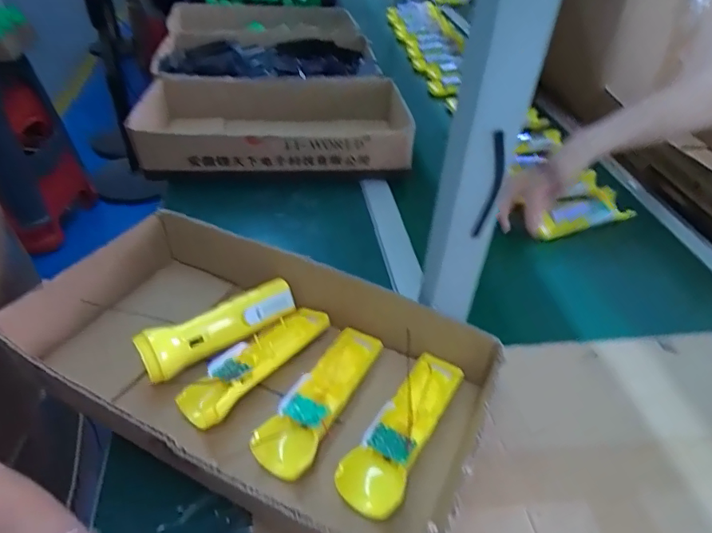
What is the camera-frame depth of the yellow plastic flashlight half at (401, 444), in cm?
43.4
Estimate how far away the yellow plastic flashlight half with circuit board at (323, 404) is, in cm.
46.3
